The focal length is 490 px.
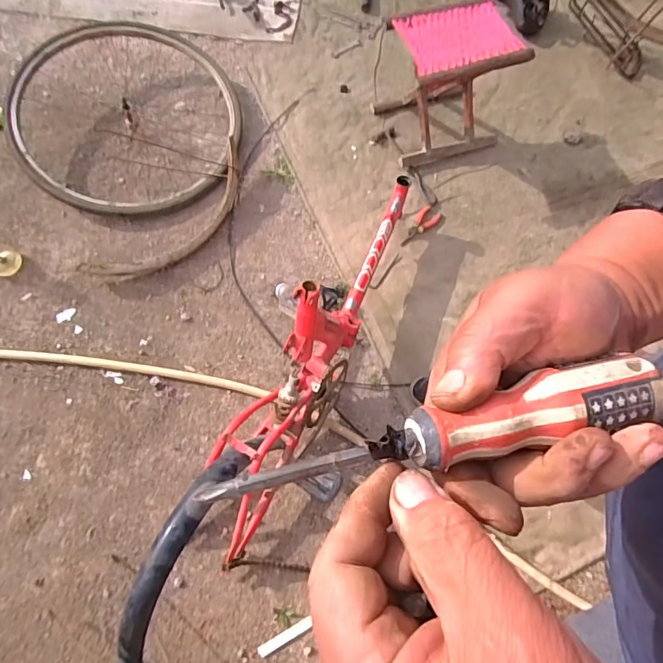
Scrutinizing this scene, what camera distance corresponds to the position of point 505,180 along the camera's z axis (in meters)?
1.416

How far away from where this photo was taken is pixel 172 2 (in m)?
1.676

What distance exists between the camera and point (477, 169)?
4.689ft

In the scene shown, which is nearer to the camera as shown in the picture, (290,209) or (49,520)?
(49,520)

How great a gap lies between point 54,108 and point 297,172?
71.8 cm

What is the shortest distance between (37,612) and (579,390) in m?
1.161

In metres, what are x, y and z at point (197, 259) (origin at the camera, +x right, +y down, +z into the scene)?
(-0.355, -0.189, 1.306)

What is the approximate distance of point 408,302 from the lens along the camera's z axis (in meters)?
1.277

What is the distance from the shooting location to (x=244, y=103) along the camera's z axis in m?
1.512

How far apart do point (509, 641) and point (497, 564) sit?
0.020 m

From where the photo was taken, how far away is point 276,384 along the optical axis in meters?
1.211

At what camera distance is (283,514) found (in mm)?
1081

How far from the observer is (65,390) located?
1151 millimetres

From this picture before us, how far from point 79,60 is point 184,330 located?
96.0cm

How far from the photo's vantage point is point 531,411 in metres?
0.185

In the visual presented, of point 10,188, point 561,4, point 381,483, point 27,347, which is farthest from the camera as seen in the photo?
point 561,4

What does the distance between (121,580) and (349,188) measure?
42.55 inches

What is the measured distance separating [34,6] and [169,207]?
91.8 centimetres

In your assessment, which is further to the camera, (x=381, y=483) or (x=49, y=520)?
(x=49, y=520)

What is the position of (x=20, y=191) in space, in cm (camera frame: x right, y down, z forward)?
(-85.1, -38.3, 136.4)

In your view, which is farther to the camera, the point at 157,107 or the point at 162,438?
the point at 157,107

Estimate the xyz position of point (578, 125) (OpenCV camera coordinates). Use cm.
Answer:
(75.2, -62.6, 147.4)

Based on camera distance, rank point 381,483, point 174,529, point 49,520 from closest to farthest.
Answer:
1. point 381,483
2. point 174,529
3. point 49,520
